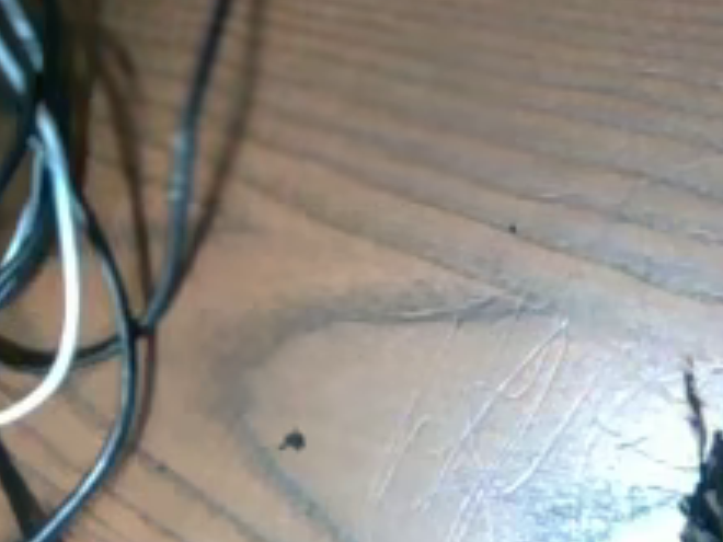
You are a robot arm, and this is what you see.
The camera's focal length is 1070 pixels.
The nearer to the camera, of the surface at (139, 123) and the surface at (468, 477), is the surface at (468, 477).
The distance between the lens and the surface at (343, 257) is 25.5 centimeters.
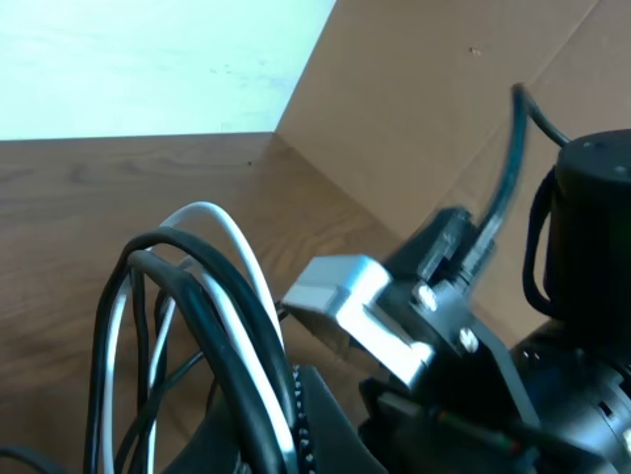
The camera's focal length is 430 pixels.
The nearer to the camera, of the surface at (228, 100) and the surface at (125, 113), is the surface at (125, 113).
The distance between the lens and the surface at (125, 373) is 37.8 centimeters.
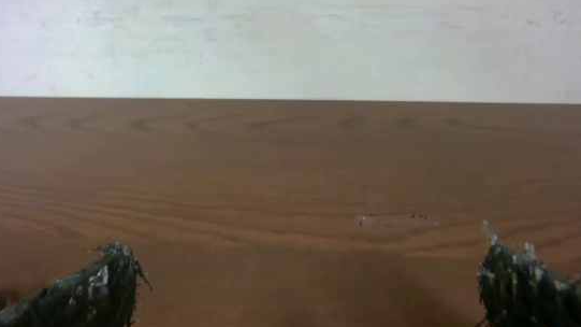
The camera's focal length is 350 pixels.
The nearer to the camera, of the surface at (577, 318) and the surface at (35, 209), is the surface at (577, 318).
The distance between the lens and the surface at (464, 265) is 30.1 centimeters.
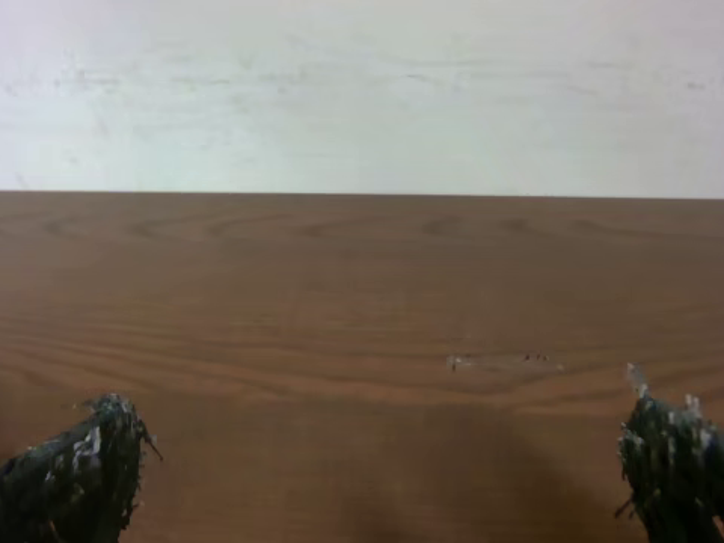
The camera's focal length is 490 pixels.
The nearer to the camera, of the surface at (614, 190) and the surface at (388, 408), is the surface at (388, 408).
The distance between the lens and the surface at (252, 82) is 56.5 centimeters.
